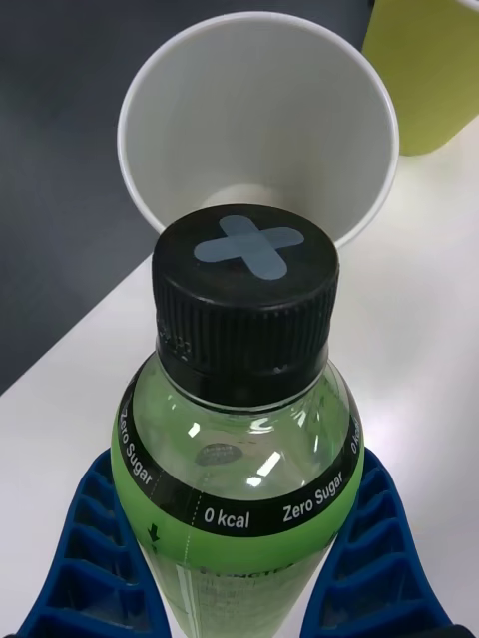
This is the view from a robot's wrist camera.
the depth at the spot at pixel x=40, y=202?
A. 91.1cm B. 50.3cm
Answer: A.
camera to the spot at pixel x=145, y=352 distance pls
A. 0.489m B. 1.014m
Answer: A.
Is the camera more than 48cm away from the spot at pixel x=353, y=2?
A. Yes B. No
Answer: A.
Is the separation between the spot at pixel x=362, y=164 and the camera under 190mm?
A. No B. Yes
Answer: A.
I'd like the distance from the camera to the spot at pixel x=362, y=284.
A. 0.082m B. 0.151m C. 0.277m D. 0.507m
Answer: D.
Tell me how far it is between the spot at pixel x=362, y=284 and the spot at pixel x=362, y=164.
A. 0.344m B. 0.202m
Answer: B.
